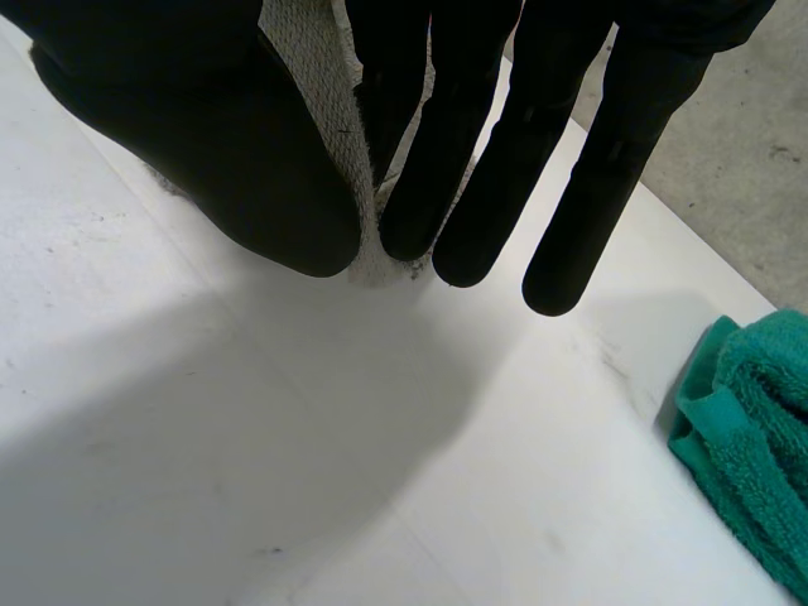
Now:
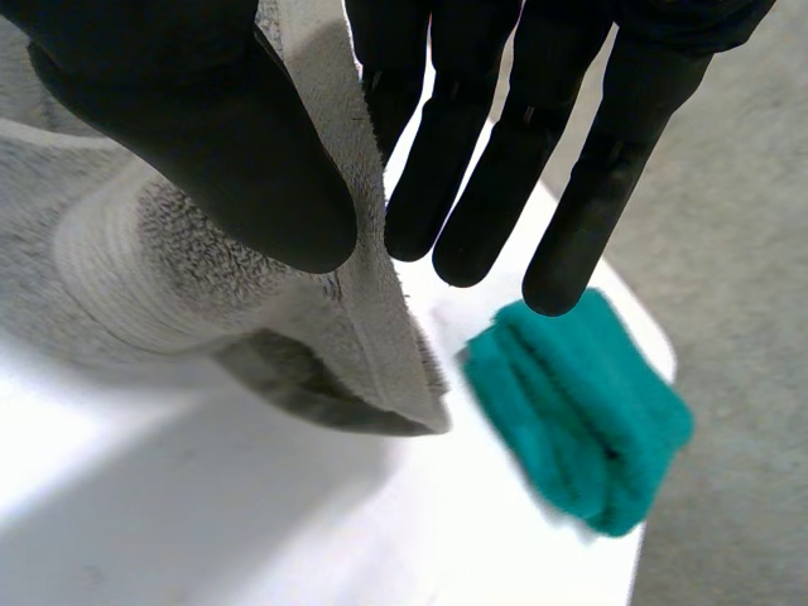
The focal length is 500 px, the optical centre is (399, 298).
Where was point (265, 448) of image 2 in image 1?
out of view
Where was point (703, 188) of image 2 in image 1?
out of view
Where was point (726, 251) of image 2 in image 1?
out of view
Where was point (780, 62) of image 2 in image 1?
out of view
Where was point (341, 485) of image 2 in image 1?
out of view
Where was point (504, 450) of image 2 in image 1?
[772, 586]
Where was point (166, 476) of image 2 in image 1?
out of view
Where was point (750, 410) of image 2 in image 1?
out of view
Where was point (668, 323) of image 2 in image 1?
out of view
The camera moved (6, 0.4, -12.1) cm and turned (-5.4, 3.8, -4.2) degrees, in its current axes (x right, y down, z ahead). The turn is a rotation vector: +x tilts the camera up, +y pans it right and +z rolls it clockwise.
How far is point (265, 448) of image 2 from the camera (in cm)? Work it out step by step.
In image 1: out of view, so can't triangulate
Depth ~ 24.6 cm
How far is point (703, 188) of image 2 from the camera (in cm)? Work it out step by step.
In image 1: out of view, so can't triangulate
Depth ~ 59.3 cm
